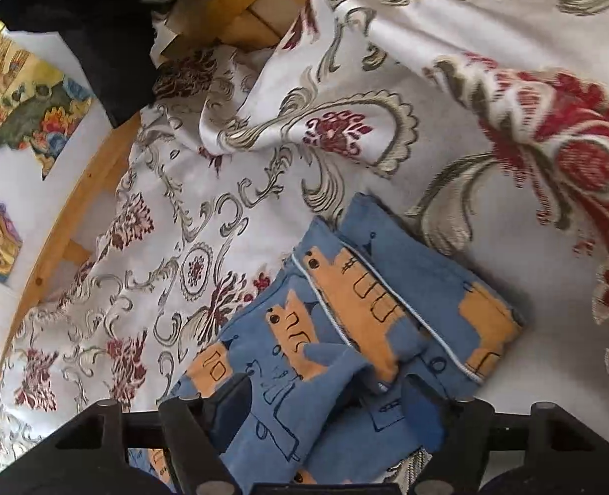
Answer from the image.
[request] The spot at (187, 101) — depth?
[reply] 0.540 meters.
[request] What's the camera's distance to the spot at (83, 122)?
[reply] 0.750 meters.
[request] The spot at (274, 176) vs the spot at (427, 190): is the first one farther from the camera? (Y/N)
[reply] Y.
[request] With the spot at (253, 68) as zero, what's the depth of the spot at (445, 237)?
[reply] -0.313 meters.
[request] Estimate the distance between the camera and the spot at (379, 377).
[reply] 0.152 meters.
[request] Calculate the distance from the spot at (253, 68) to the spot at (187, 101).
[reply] 0.131 meters.
